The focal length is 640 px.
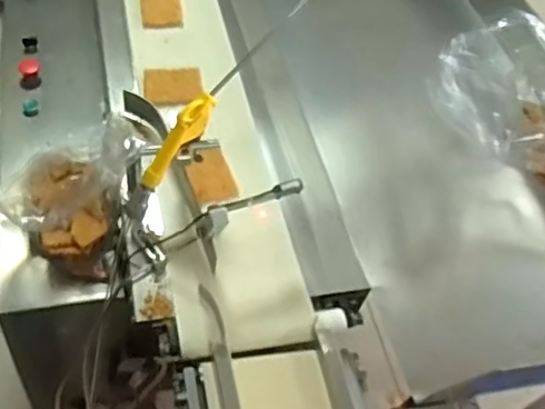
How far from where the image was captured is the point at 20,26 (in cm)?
113.4

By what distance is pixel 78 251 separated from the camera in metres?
0.842

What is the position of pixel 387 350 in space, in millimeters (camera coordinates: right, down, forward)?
(127, 163, 792)

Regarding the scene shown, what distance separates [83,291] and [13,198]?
0.514 ft

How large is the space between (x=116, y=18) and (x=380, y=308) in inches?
24.00

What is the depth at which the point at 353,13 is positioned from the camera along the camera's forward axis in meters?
1.285

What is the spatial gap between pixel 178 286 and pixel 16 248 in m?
0.274

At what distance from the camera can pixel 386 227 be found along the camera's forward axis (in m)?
0.919

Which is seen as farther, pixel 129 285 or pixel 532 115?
pixel 532 115

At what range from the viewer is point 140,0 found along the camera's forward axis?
1032 mm

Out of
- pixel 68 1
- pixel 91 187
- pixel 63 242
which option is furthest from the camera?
pixel 68 1

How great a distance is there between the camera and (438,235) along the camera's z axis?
0.915 meters

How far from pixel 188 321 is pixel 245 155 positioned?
24.4cm

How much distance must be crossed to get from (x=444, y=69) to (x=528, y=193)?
0.682 feet

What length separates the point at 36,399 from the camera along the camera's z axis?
44.82 inches

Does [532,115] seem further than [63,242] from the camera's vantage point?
Yes

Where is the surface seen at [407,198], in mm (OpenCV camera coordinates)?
(186, -12, 947)

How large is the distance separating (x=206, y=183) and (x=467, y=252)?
358mm

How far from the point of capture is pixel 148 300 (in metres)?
0.766

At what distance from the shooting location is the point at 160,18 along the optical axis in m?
1.016

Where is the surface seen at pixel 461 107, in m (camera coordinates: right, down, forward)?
(0.271, -0.145, 0.973)

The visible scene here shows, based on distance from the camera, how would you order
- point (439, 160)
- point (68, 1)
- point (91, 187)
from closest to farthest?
point (91, 187), point (439, 160), point (68, 1)

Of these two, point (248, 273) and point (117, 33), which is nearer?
point (248, 273)
